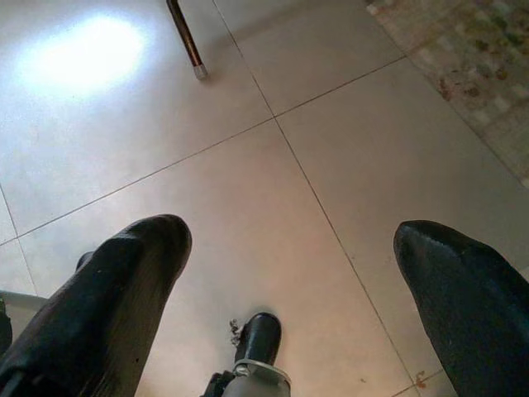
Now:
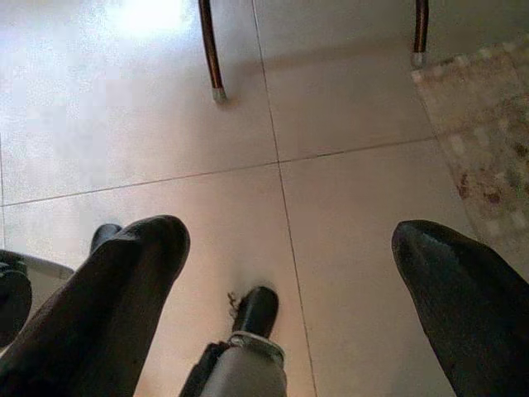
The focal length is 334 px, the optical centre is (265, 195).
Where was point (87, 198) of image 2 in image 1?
[101, 203]
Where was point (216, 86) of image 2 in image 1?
[197, 64]
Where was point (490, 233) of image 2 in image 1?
[481, 123]
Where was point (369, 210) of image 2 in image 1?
[369, 135]
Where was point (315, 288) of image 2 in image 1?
[345, 218]
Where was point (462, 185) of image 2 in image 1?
[443, 89]
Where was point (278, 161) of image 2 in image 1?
[274, 116]
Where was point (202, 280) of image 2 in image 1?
[237, 245]
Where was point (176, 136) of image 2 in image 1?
[171, 121]
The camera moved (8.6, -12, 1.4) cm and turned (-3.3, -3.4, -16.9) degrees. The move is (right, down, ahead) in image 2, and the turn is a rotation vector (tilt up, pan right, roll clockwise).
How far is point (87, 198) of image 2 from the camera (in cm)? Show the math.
Match in image 1: (101, 203)
Lens distortion: small
With the camera's turn undone = (101, 203) rotated by (3.3, 3.4, 16.9) degrees = (131, 140)
Shift in y = 140 - 198 = -58 px
Pixels from centre = 140 - 195 = -55 px
Depth = (focal length * move down - pixels from centre * move ahead) / shift = (334 * (-12) - (-55) * 1.4) / (-58) = (-4008 - (-77)) / (-58) = -3931 / (-58) = 67.8 cm
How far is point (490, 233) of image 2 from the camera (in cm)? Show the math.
Match in image 1: (481, 123)
Lens distortion: small
With the camera's turn undone = (481, 123) rotated by (3.3, 3.4, 16.9) degrees = (527, 172)
Shift in y = 172 - 233 = -61 px
Pixels from centre = 172 - 195 = -23 px
Depth = (focal length * move down - pixels from centre * move ahead) / shift = (334 * (-12) - (-23) * 1.4) / (-61) = (-4008 - (-32.2)) / (-61) = -3975.8 / (-61) = 65.2 cm
